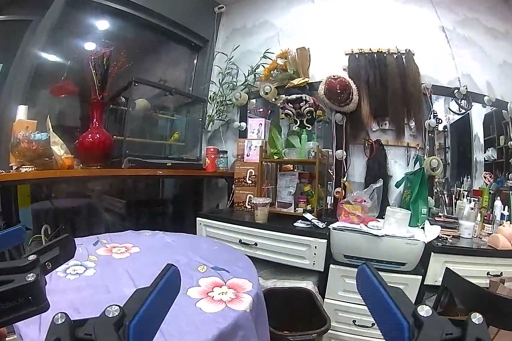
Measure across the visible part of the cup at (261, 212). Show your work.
Actual size: about 12.7 cm
Opposite edges: (261, 197), (261, 222)
Apparent size = 222 - 197 = 25 px
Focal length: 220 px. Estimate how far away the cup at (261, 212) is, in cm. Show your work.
Depth = focal length * actual size / apparent size = 220 * 12.7 / 25 = 111.8 cm
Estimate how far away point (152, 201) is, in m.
1.80
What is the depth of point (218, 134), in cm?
167.6
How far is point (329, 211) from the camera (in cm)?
121.8
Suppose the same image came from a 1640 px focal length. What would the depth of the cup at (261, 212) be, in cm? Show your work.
Depth = focal length * actual size / apparent size = 1640 * 12.7 / 25 = 833.1 cm
